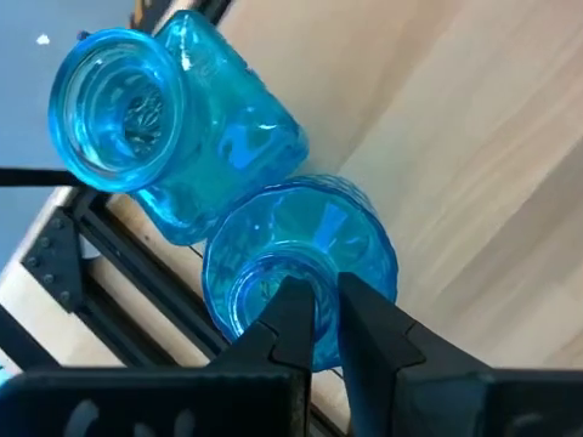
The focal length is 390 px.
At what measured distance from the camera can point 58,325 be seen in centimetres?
31.8

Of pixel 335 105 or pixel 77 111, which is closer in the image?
pixel 77 111

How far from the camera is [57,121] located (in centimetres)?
11.5

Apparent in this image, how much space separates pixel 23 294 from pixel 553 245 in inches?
15.67

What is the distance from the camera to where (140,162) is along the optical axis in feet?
0.383

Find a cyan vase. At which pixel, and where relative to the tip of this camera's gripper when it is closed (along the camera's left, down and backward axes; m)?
[309, 262], offset (0.006, -0.009, 0.009)

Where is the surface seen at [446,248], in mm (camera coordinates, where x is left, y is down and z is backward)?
(-84, 16, -212)

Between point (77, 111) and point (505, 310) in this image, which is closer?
point (77, 111)

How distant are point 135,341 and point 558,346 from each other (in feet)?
0.945

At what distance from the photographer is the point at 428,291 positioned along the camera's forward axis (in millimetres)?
216

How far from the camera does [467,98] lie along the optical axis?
0.204 meters

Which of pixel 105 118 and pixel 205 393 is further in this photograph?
pixel 105 118

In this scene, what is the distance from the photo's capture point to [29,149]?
54.25 inches

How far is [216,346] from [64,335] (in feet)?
0.457

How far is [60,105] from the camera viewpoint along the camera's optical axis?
0.114 meters

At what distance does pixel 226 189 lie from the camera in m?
0.136

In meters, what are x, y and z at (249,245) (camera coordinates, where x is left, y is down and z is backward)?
(0.012, 0.008, -0.113)

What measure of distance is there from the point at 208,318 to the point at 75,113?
0.194 metres
